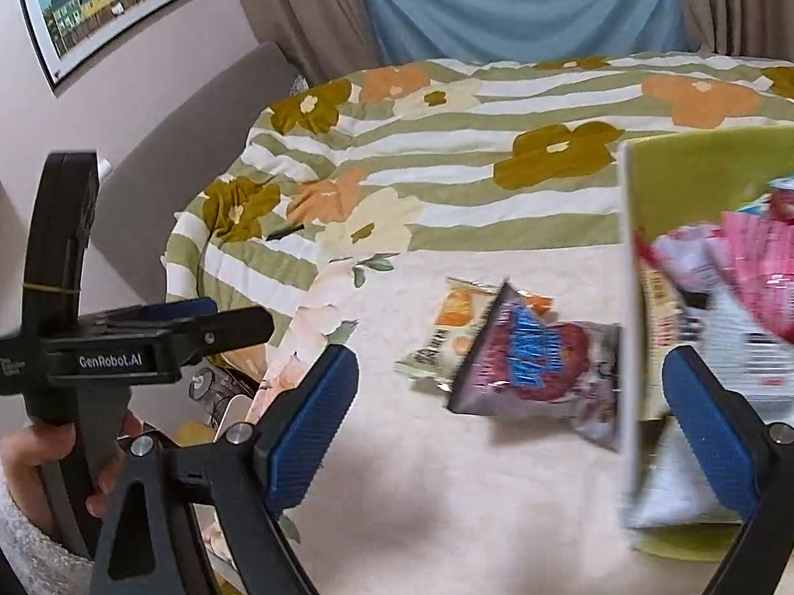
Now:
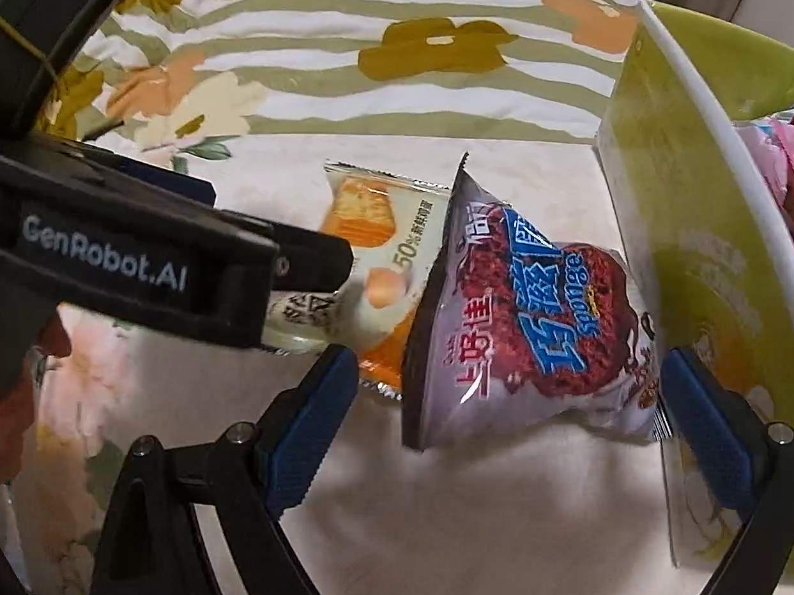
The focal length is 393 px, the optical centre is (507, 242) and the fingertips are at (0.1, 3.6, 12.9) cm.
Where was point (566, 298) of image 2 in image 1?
[544, 352]
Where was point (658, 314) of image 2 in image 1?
[637, 362]
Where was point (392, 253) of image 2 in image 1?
[468, 329]
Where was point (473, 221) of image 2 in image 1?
[501, 313]
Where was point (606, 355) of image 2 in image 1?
[559, 382]
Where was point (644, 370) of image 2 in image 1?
[593, 395]
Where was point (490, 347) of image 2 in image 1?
[491, 371]
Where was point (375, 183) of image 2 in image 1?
[466, 291]
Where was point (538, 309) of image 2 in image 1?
[523, 356]
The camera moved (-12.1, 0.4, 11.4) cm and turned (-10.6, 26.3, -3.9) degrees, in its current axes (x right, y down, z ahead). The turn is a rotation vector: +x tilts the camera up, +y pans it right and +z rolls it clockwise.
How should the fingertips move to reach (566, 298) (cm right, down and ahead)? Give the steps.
In image 1: (544, 352)
Lens distortion: small
Corrected for the turn = (544, 352) rotated by (10.6, -26.3, 3.9) degrees = (353, 276)
Shift in x = 353 − 566 = -213 px
Pixels from centre = 353 − 507 = -154 px
Depth = (focal length × move right − pixels from centre × move ahead) ÷ shift = (393 × (-12.1) − (-154) × 11.4) ÷ (-213) = (-4755.3 − (-1755.6)) ÷ (-213) = -2999.7 ÷ (-213) = 14.1 cm
Right of the camera = (x − centre x) × depth ÷ focal length = (566 − 507) × 14.1 ÷ 393 = 2.1 cm
Down from the camera = (y − centre y) × depth ÷ focal length = (298 − 242) × 14.1 ÷ 393 = 2.0 cm
Offset = (right, down, depth) − fingertips = (2.1, 2.0, 14.1) − (0.1, 3.6, 12.9) = (2.0, -1.6, 1.2) cm
Between the fingers? no
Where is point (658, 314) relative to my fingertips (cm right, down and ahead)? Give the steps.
In image 1: (637, 362)
Lens distortion: small
Corrected for the turn = (637, 362) rotated by (10.6, -26.3, 3.9) degrees = (445, 284)
Shift in x = 445 − 658 = -213 px
Pixels from centre = 445 − 507 = -62 px
Depth = (focal length × move right − pixels from centre × move ahead) ÷ shift = (393 × (-12.1) − (-62) × 11.4) ÷ (-213) = (-4755.3 − (-706.8)) ÷ (-213) = -4048.5 ÷ (-213) = 19.0 cm
Right of the camera ≈ 7.9 cm
Down from the camera ≈ 3.7 cm
Offset = (right, down, depth) − fingertips = (7.9, 3.7, 19.0) − (0.1, 3.6, 12.9) = (7.8, 0.1, 6.1) cm
Between the fingers? no
